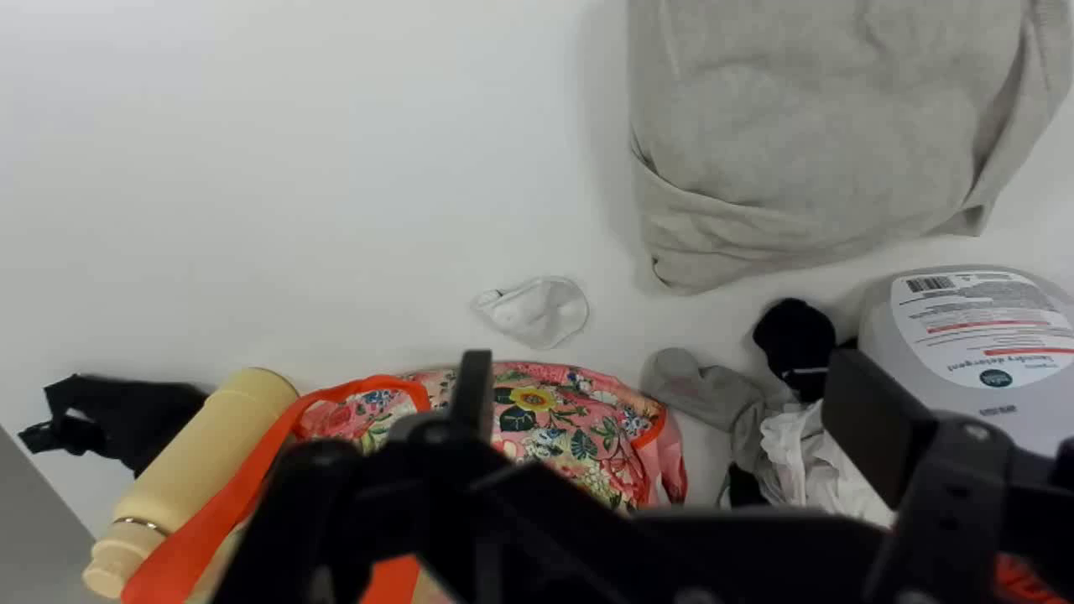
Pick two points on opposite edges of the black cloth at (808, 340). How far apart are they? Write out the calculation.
Actual size ~ 6.8 cm
Edges: (775, 372), (829, 321)
Size in pixels = sqrt((829 - 775)**2 + (372 - 321)**2) = 74 px
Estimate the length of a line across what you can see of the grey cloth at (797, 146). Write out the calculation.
Actual size ~ 28.4 cm
Edges: (633, 146), (1032, 146)
Size in pixels = 1032 - 633 = 399 px
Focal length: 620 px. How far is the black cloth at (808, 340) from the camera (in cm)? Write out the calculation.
Distance from the camera = focal length * actual size / size in pixels = 620 * 6.8 / 74 = 57.0 cm
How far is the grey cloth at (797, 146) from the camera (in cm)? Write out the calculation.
Distance from the camera = focal length * actual size / size in pixels = 620 * 28.4 / 399 = 44.1 cm
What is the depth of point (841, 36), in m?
0.408
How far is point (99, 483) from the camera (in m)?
0.892
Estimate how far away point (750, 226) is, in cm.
47.6
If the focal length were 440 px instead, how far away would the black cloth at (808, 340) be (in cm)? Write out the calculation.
Distance from the camera = focal length * actual size / size in pixels = 440 * 6.8 / 74 = 40.4 cm
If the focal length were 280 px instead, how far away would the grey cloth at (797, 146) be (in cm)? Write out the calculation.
Distance from the camera = focal length * actual size / size in pixels = 280 * 28.4 / 399 = 19.9 cm
